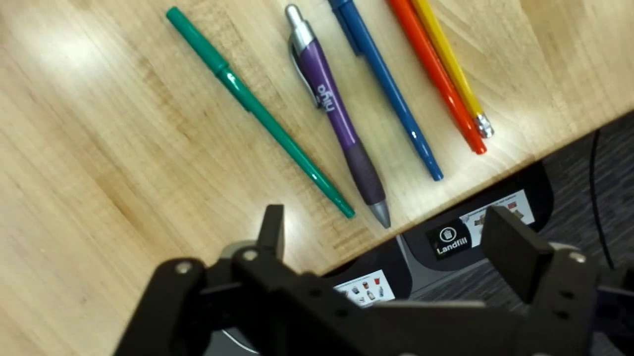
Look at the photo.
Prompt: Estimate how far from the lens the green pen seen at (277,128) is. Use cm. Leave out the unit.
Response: 21.0

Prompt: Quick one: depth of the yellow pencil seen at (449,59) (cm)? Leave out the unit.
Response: 19.7

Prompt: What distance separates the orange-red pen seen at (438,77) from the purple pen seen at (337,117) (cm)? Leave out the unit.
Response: 5.9

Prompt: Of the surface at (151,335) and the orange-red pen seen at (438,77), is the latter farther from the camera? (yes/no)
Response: Yes.

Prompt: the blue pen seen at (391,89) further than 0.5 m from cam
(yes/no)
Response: No.

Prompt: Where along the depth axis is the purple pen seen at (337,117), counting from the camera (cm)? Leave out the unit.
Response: 20.8

